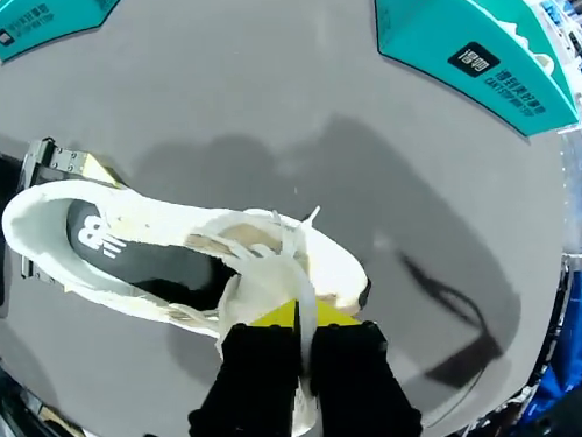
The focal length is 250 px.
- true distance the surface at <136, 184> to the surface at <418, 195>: 11.5 inches.
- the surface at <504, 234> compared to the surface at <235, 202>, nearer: The surface at <235, 202>.
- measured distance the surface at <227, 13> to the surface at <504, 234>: 19.6 inches.
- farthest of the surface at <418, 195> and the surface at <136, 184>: The surface at <418, 195>.
